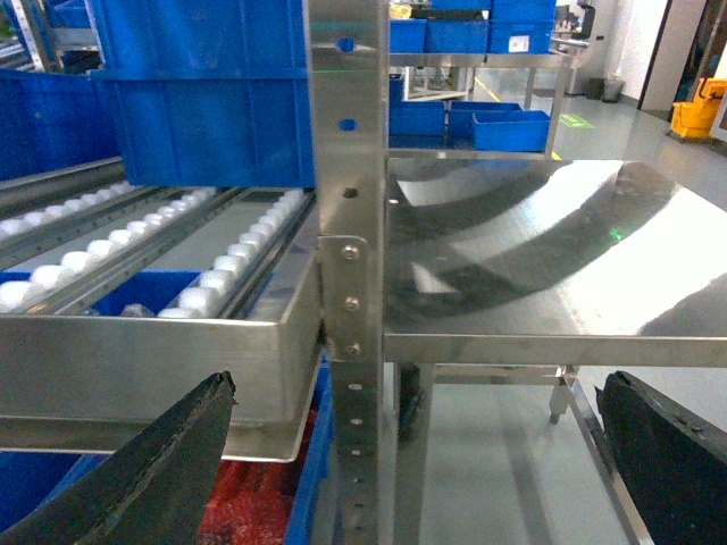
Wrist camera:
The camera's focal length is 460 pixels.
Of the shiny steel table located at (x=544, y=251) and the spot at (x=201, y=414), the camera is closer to the spot at (x=201, y=414).
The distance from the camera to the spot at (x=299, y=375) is 11.7 inches.
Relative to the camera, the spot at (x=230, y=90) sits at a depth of 25.4 inches.
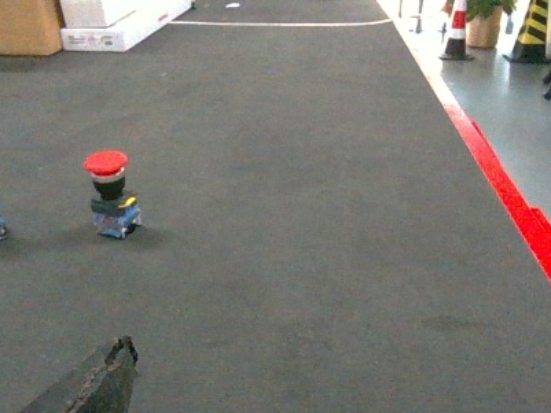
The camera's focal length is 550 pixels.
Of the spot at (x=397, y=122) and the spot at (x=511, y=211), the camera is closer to the spot at (x=511, y=211).
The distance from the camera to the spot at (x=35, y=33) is 45.5 inches.
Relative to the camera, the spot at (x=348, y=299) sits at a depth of 18.0 inches.
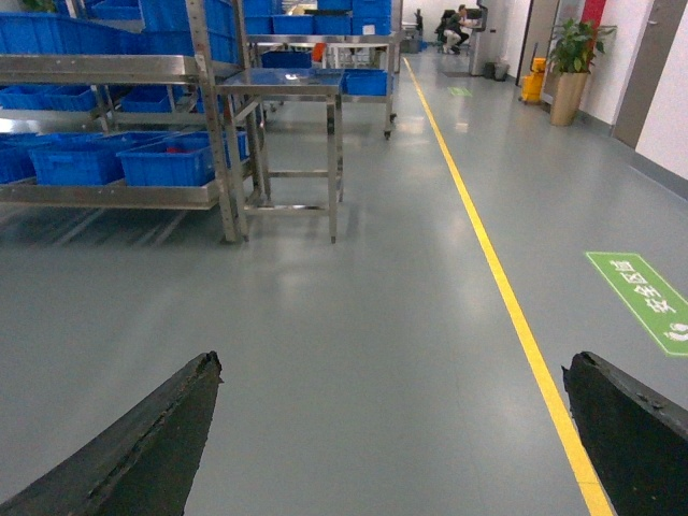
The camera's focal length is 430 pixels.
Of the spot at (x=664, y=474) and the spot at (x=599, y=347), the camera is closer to the spot at (x=664, y=474).
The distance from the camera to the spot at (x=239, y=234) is 90.9 inches.
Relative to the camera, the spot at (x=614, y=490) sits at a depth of 3.4 inches.
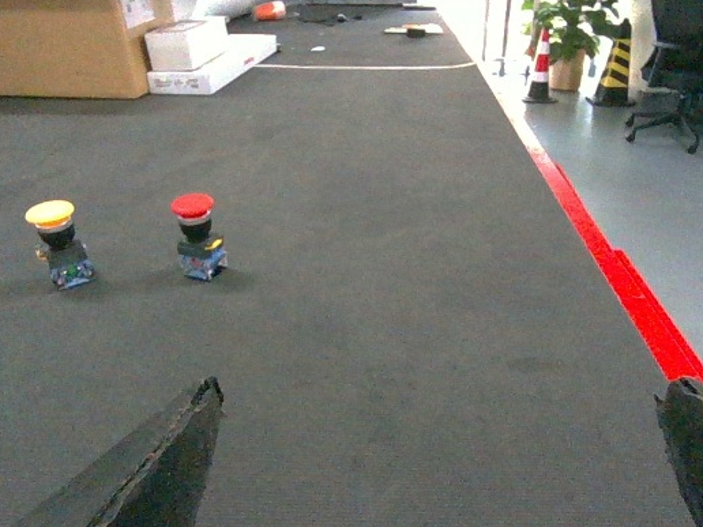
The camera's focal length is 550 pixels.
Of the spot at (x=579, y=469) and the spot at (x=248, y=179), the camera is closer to the spot at (x=579, y=469).
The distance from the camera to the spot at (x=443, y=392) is 15.9 inches.
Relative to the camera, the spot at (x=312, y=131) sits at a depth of 38.6 inches.
